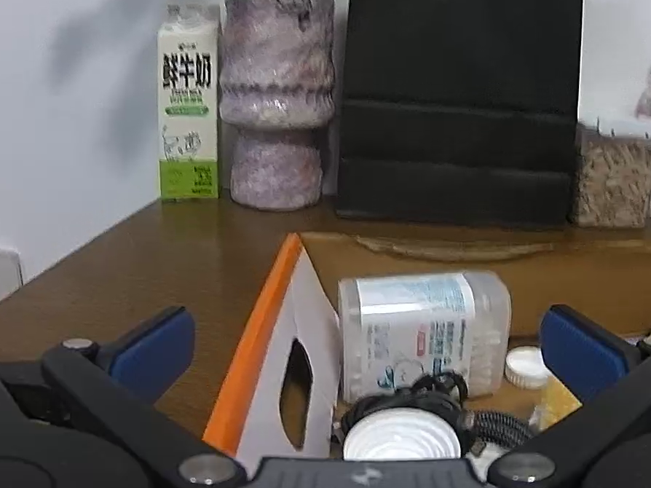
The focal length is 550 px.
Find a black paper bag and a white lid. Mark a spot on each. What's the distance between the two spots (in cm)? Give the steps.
Black paper bag: at (461, 75), depth: about 56.7 cm
White lid: at (526, 366), depth: about 29.0 cm
Difference in the image plane: about 21.7 cm
Depth difference = 56.7 - 29.0 = 27.7 cm
Distance = sqrt(difference in the image plane^2 + depth difference^2) = sqrt(21.7^2 + 27.7^2) = 35.2 cm
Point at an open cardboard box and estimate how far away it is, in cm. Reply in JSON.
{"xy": [250, 374], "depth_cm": 18.0}
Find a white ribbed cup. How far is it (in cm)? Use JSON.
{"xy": [400, 443], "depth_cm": 18.0}
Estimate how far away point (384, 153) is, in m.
0.590
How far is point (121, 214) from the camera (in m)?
0.761
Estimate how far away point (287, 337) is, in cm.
23.3
